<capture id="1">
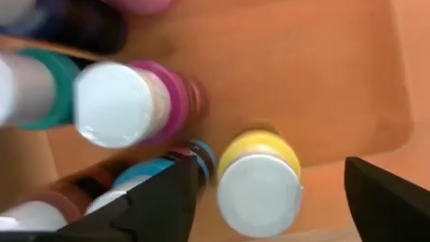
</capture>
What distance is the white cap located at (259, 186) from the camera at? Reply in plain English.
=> In camera coordinates, the white cap located at (259, 186) has a depth of 3.8 inches.
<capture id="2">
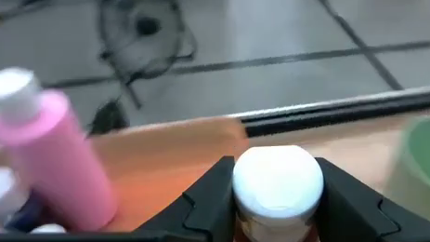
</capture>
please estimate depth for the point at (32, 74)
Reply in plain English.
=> The distance between the lens and the point at (32, 74) is 75.7 inches.
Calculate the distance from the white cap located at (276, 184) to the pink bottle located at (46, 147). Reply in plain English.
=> The vector from the white cap located at (276, 184) to the pink bottle located at (46, 147) has a length of 7.1 inches.
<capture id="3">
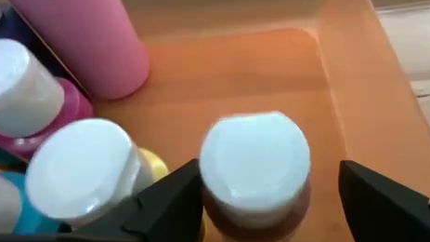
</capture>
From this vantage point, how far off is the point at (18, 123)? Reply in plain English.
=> In this image, the depth of the point at (18, 123) is roughly 4.2 inches.
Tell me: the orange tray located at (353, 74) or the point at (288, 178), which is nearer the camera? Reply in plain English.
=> Looking at the orange tray located at (353, 74) and the point at (288, 178), what sits nearer the lens is the point at (288, 178).
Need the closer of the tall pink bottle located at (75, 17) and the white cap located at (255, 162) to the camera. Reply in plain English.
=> Looking at the tall pink bottle located at (75, 17) and the white cap located at (255, 162), the camera sits closer to the white cap.
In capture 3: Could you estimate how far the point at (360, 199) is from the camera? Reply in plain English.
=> The depth at the point at (360, 199) is 3.2 inches.
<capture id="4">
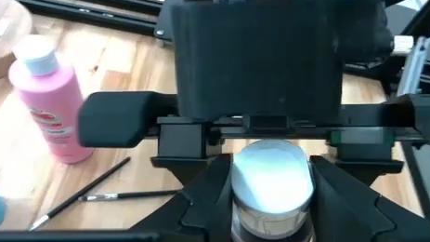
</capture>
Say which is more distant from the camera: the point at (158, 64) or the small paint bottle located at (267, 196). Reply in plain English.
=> Of the point at (158, 64) and the small paint bottle located at (267, 196), the camera is farther from the point at (158, 64).
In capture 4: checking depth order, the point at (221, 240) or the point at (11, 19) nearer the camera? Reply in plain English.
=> Comparing how far the point at (221, 240) and the point at (11, 19) are from the camera, the nearer is the point at (221, 240).
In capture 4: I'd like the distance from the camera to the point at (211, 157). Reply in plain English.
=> The image puts the point at (211, 157) at a depth of 5.9 inches.
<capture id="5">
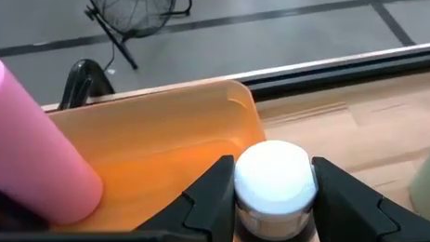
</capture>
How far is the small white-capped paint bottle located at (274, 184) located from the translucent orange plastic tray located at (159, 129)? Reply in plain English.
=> The distance separating the small white-capped paint bottle located at (274, 184) and the translucent orange plastic tray located at (159, 129) is roughly 7.1 inches.
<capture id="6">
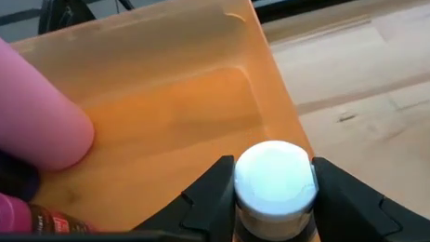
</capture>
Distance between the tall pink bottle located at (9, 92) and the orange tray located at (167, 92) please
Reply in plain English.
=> The direct distance between the tall pink bottle located at (9, 92) and the orange tray located at (167, 92) works out to 4.1 inches.
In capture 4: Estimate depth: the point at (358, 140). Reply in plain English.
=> Looking through the camera, the point at (358, 140) is about 5.1 inches away.
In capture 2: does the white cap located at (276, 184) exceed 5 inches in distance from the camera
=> Nope.
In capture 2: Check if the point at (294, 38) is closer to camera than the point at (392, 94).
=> Nope.
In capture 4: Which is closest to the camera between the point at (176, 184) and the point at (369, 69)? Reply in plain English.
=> Depth-wise, of the point at (176, 184) and the point at (369, 69), the nearer is the point at (176, 184).
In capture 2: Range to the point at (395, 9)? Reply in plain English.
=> From where the picture was taken, the point at (395, 9) is about 92.4 inches away.
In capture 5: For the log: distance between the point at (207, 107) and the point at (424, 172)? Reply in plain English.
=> In the real scene, the point at (207, 107) and the point at (424, 172) are separated by 6.9 inches, point to point.
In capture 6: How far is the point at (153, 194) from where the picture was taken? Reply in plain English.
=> The distance from the camera to the point at (153, 194) is 8.1 inches.
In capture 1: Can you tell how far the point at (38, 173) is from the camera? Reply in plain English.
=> The z-distance from the camera to the point at (38, 173) is 8.4 inches.
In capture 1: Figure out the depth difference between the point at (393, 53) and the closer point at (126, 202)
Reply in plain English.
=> Compared with the point at (126, 202), the point at (393, 53) is farther from the lens by 4.0 inches.
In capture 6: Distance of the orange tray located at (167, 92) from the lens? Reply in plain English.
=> The image puts the orange tray located at (167, 92) at a depth of 9.6 inches.
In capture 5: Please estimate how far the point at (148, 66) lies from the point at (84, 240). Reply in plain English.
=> The actual distance between the point at (148, 66) and the point at (84, 240) is close to 64.2 inches.
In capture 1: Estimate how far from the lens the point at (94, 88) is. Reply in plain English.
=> The point at (94, 88) has a depth from the camera of 3.8 inches.
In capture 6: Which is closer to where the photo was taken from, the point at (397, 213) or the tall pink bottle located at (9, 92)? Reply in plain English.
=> Between the point at (397, 213) and the tall pink bottle located at (9, 92), the one that comes first in depth is the point at (397, 213).
